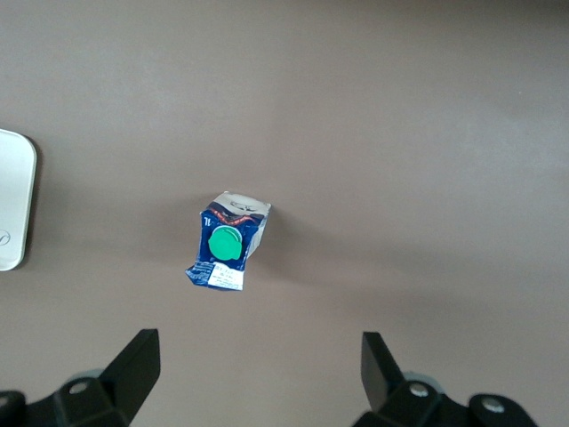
Q1. camera to the green cap distance pls
Tell me briefly.
A1. The range from the camera to the green cap is 13.6 inches.

Q2. What's the depth to the spot at (x=36, y=92)? Tell me briefly.
A2. Looking through the camera, the spot at (x=36, y=92) is about 20.1 inches away.

